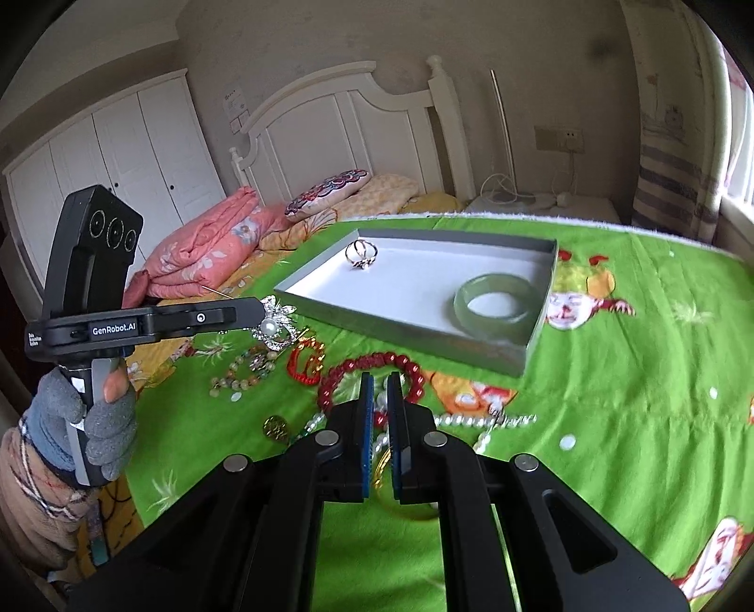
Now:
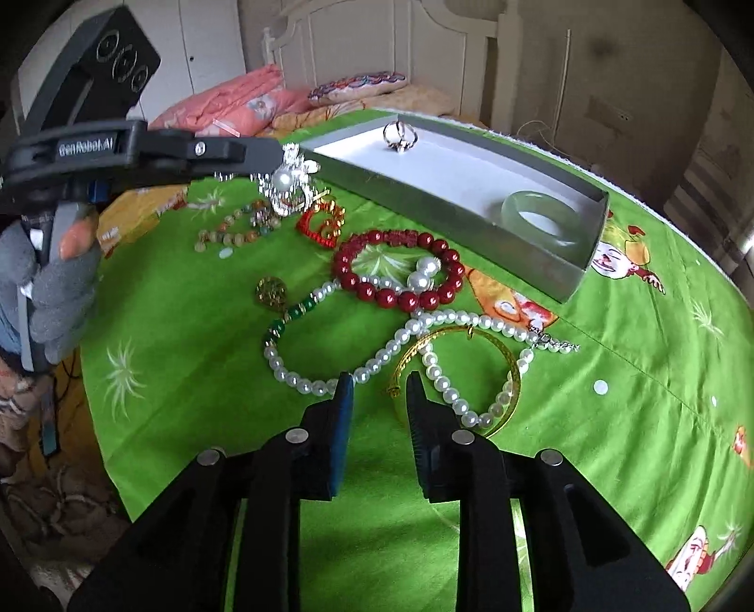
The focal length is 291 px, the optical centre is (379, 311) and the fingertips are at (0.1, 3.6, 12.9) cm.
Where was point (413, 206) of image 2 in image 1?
[377, 329]
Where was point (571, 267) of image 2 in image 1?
[517, 349]
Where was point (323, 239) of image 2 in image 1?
[307, 378]
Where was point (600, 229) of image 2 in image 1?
[547, 288]
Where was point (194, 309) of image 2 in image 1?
[219, 445]
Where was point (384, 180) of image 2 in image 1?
[350, 313]
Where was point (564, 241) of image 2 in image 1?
[516, 316]
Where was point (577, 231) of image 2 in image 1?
[528, 298]
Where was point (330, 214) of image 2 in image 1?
[313, 349]
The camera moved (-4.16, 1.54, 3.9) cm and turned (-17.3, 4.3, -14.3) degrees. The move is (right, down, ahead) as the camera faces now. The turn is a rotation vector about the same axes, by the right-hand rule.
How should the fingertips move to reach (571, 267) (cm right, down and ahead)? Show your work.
Same point in image 1: (517, 349)
Lens distortion: too large to triangulate
Depth by eye ≈ 14.4 cm
Right of the camera ≈ 11.4 cm
Down from the camera ≈ -2.6 cm
Offset = (right, down, depth) - fingertips = (11.4, -2.6, 14.4) - (0.1, 3.6, 12.9) = (11.3, -6.2, 1.5) cm
Would closing now pinch that exact spot? no
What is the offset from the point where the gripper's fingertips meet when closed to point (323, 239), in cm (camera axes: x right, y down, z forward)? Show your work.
Same point in image 1: (307, 378)
Lens distortion: small
Corrected for the turn = (307, 378) rotated by (17.3, -4.3, 14.3) degrees = (281, 268)
Disparity in x = 281 - 323 = -42 px
Pixels from centre = 281 - 379 = -98 px
Depth = (focal length · move right - pixels from centre · move ahead) / disparity = (291 · (-4.16) - (-98) · 3.9) / (-42) = (-1210.56 - (-382.2)) / (-42) = -828.36 / (-42) = 19.7 cm
Right of the camera ≈ -4.0 cm
Down from the camera ≈ -5.1 cm
Offset = (right, down, depth) - fingertips = (-4.0, -5.1, 19.7) - (0.1, 3.6, 12.9) = (-4.1, -8.7, 6.8) cm
Would closing now pinch that exact spot? no
